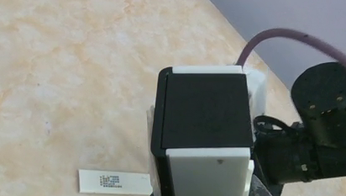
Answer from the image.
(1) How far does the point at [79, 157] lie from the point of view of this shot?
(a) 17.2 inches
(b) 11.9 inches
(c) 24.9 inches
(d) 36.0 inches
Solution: a
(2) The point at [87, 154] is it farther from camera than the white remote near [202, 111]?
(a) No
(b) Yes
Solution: b
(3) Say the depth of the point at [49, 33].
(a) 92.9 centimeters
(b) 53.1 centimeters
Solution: b
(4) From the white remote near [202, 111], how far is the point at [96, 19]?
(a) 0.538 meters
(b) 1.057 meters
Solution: a
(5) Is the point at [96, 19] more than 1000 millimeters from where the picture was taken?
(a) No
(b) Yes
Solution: a
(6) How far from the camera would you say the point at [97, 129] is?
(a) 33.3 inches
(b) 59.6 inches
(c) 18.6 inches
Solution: c
